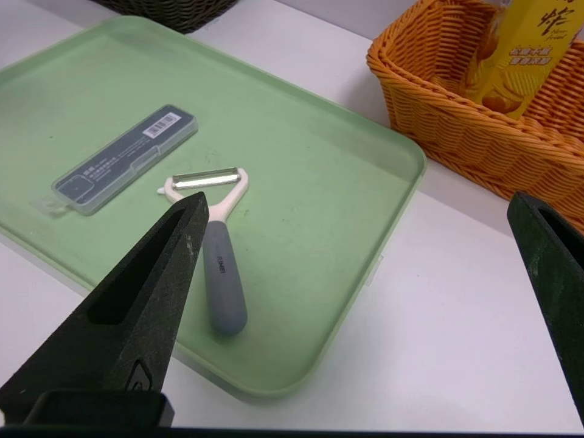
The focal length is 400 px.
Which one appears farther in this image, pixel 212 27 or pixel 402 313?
pixel 212 27

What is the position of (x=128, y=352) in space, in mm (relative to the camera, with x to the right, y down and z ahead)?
(-28, 23, 70)

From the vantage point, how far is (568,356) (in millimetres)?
81

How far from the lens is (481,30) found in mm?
402

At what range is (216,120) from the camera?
37.9 centimetres

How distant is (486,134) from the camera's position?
0.946 feet

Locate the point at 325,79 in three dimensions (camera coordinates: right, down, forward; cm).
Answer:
(3.8, -15.6, 44.1)

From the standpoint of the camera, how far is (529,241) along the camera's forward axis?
0.101m

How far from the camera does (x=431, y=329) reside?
0.886 ft

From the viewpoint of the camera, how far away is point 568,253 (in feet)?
0.279

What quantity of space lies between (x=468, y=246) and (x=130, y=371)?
0.985 feet

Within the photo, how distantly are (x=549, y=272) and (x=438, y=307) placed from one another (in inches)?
7.98

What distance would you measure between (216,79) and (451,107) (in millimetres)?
244

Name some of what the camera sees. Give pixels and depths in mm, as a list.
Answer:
- peeler (222, 243): 277 mm
- orange basket (538, 158): 279 mm
- case (125, 158): 322 mm

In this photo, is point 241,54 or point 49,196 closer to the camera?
point 49,196

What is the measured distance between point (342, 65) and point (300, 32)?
0.080 metres

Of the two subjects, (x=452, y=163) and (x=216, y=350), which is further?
(x=452, y=163)

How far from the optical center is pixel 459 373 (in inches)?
9.96
